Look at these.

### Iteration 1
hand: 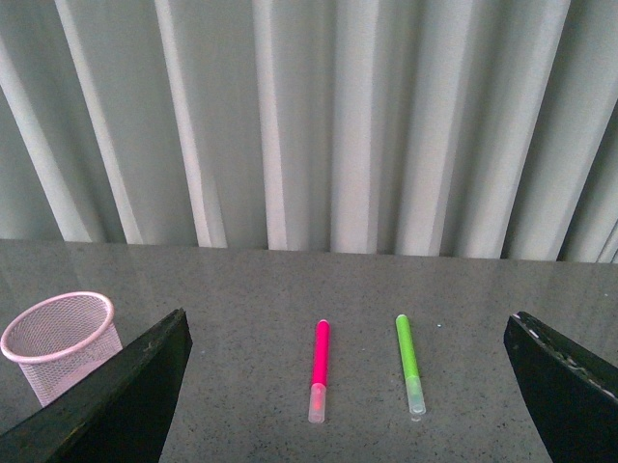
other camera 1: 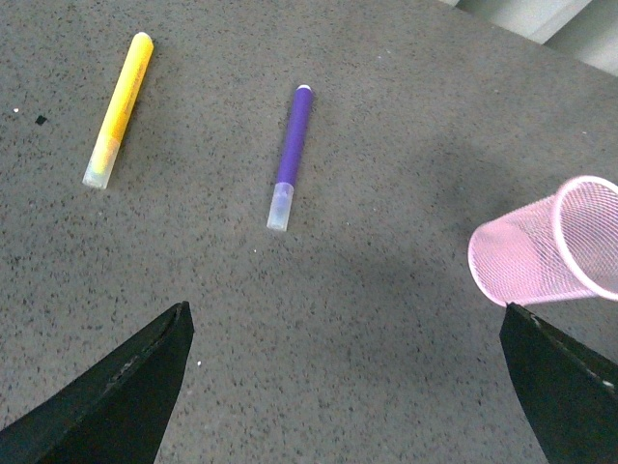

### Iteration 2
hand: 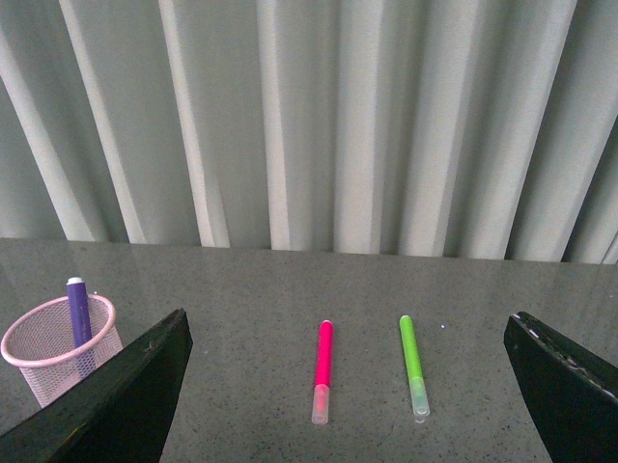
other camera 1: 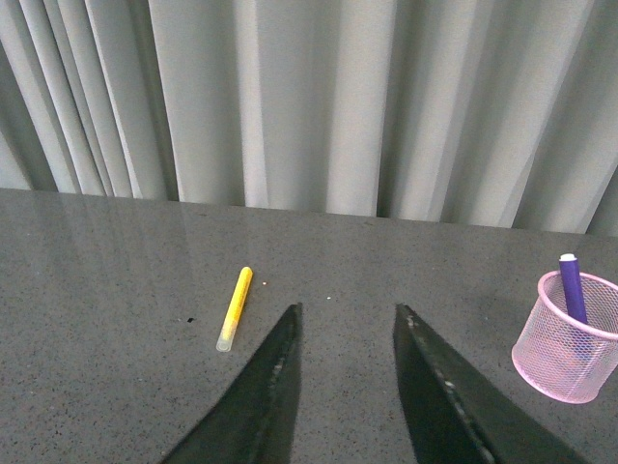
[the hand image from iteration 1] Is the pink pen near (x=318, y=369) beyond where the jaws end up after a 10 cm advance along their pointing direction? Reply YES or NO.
YES
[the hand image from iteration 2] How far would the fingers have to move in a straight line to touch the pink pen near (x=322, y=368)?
33.5 cm
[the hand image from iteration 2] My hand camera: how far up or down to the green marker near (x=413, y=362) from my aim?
25.9 cm down
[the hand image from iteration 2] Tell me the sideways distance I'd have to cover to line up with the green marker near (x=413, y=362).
10.4 cm right
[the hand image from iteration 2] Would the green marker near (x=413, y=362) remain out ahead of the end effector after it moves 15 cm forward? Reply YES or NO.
YES
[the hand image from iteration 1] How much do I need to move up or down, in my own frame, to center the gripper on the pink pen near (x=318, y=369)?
26.3 cm down
